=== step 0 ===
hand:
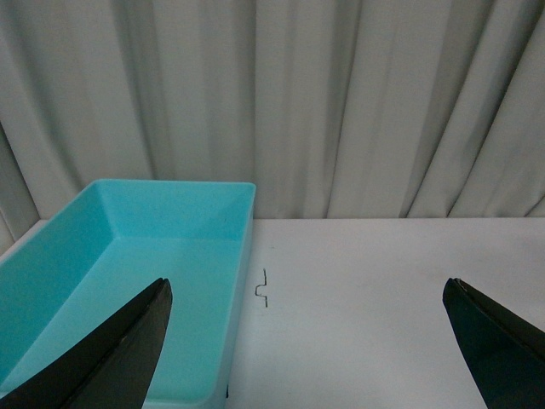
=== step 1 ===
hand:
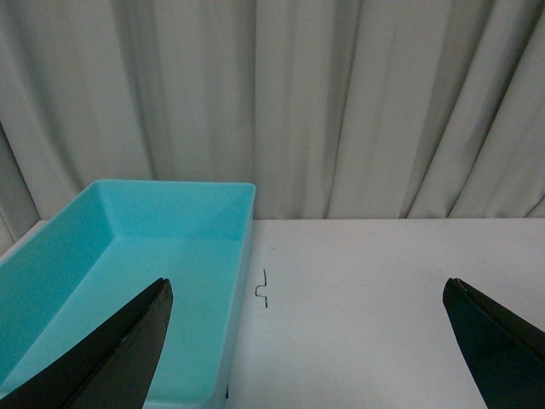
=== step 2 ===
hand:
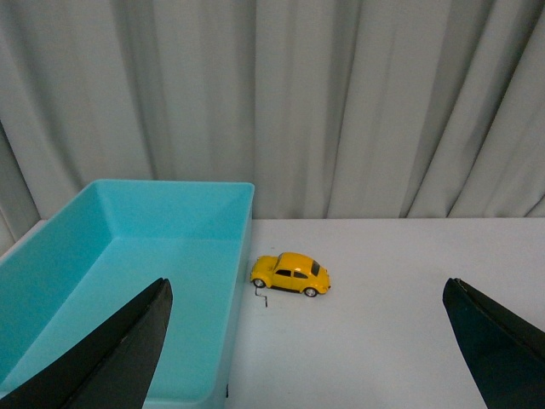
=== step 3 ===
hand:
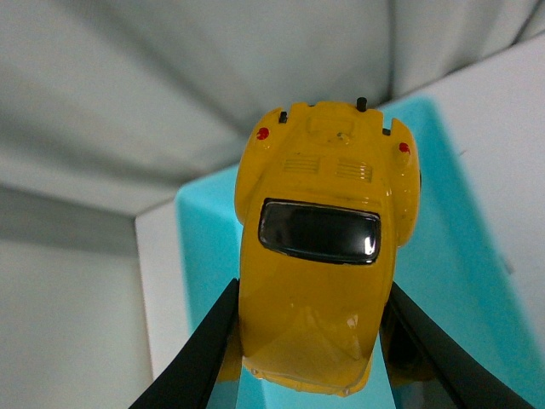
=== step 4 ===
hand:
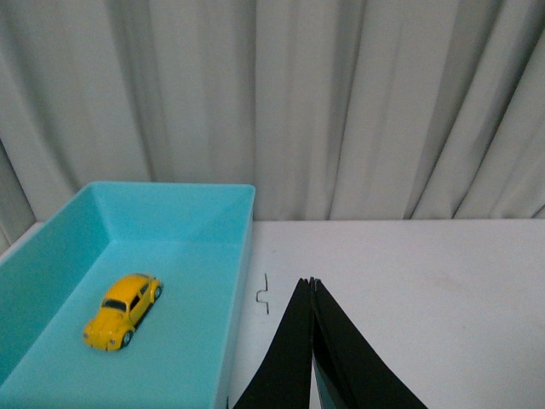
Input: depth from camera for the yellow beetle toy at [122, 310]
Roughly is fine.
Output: 15 inches
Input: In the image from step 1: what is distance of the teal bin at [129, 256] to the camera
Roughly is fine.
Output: 20 inches
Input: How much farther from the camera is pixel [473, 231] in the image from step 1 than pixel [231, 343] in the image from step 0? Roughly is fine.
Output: 9 inches
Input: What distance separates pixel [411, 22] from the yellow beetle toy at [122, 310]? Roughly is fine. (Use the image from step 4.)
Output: 19 inches
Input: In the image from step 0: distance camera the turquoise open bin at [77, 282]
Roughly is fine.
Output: 18 inches
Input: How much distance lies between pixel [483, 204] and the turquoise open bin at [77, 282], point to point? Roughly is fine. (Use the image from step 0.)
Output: 26 inches
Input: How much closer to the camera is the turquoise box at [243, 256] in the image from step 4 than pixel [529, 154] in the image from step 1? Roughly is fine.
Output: 6 inches
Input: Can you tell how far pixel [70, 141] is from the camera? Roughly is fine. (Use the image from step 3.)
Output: 11 inches
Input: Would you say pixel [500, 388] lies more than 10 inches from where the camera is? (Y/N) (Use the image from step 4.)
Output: Y
